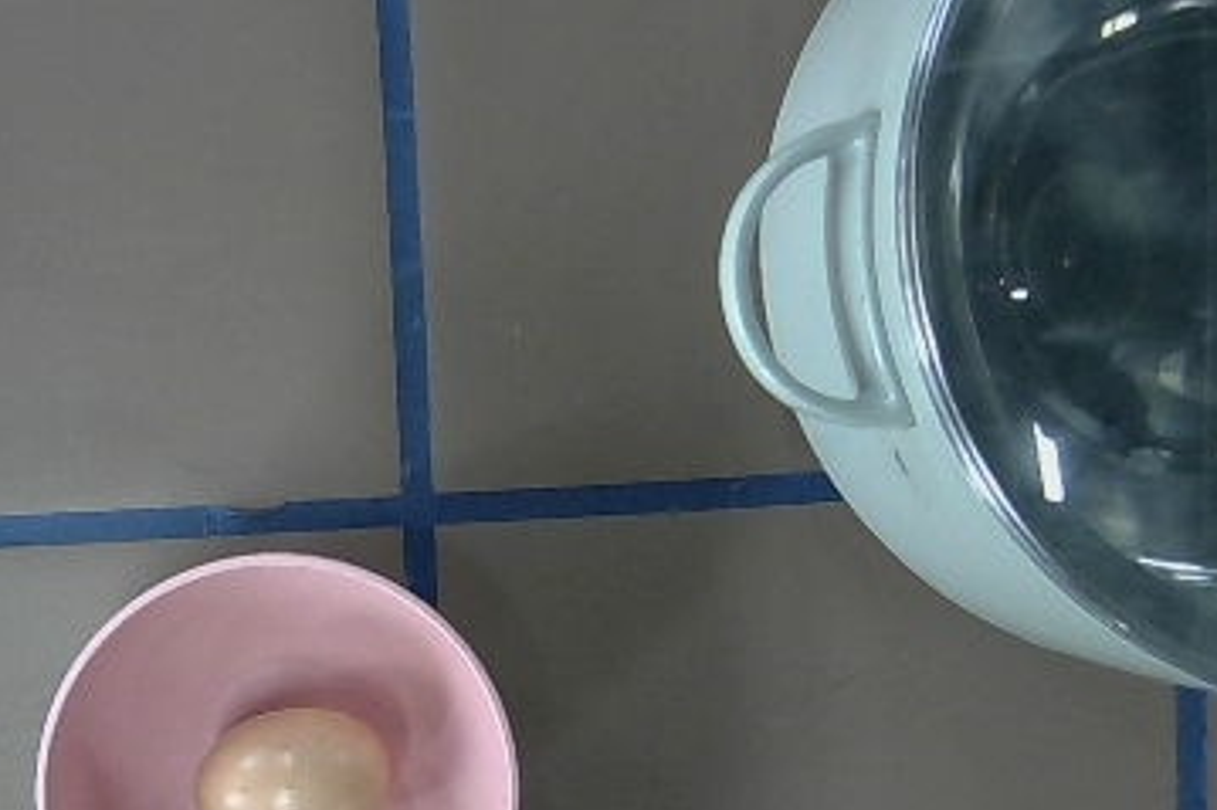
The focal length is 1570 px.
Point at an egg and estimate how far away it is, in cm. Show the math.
Position in the image: (300, 784)
Edges: (201, 779), (388, 779)
Size in pixels = 388 − 201 = 187 px
True size ≈ 5.6 cm
Distance = focal length × true size / size in pixels = 1570 × 5.6 / 187 = 47.0 cm
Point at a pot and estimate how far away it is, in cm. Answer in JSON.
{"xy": [859, 455], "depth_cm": 41.0}
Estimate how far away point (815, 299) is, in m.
0.385
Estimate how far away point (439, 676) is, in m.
0.452
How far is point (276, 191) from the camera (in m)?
0.478
